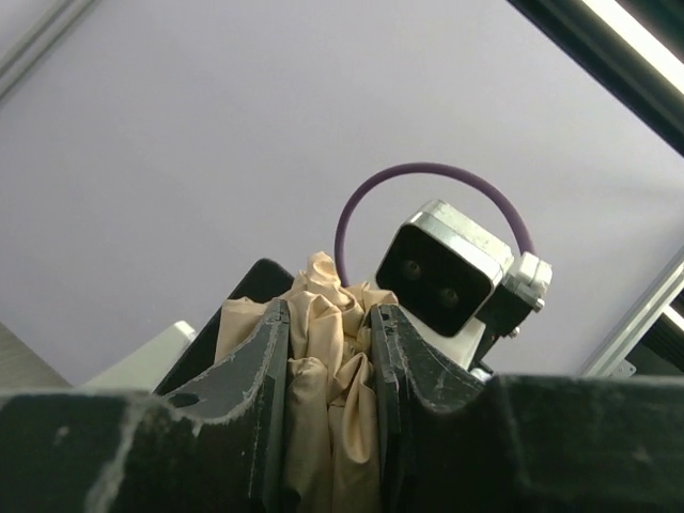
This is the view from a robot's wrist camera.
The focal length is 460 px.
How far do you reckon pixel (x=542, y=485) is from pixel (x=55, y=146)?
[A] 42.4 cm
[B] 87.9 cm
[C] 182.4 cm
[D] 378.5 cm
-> [B] 87.9 cm
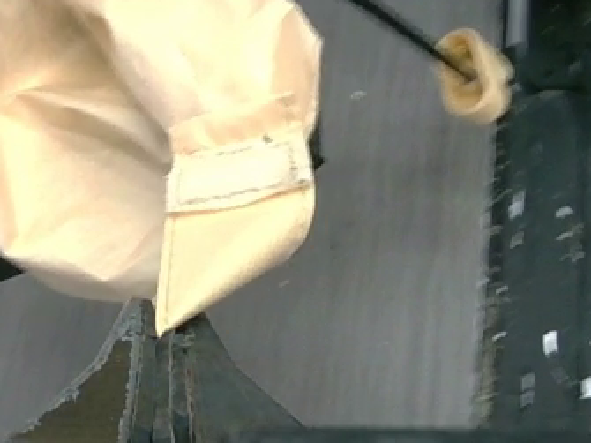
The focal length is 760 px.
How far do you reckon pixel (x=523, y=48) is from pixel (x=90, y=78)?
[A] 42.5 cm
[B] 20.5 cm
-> [A] 42.5 cm
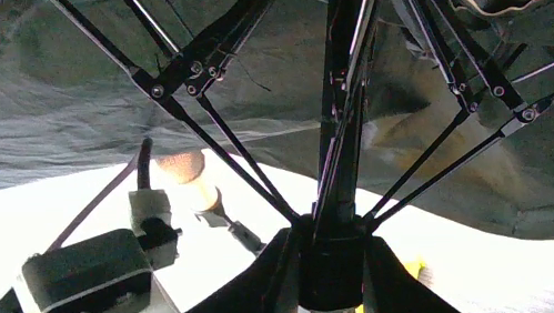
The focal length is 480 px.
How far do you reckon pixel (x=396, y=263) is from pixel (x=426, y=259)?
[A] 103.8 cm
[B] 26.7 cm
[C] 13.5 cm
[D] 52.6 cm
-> [D] 52.6 cm
